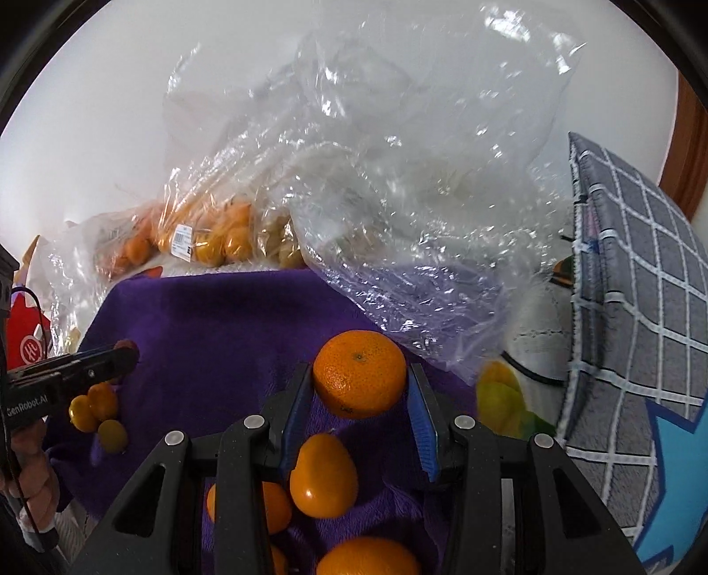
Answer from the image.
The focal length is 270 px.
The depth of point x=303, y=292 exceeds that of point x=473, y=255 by 3.8 cm.
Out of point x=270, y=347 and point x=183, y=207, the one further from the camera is point x=183, y=207.
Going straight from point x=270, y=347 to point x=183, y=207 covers 22.8 cm.
